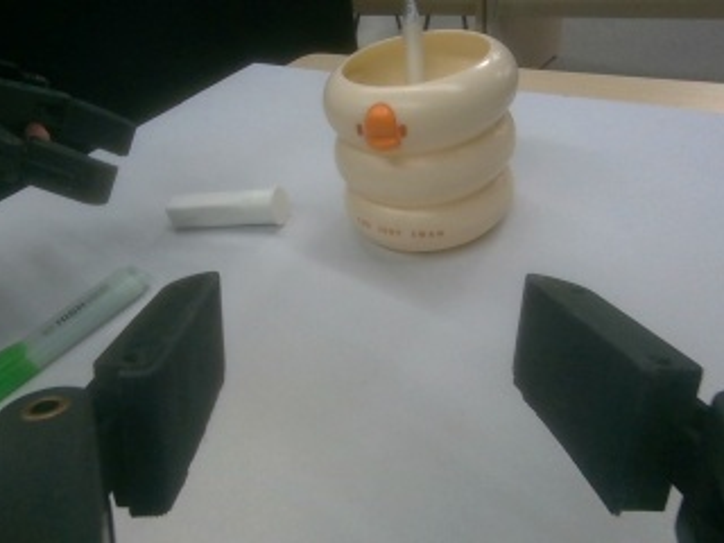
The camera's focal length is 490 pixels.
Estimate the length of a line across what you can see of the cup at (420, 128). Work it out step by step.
Real size ≈ 11.8 cm
Endpoints: (420, 35), (420, 250)
Size in pixels = 250 − 35 = 215 px
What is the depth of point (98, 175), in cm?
24.7
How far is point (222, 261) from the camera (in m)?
0.327
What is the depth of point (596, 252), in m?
0.264
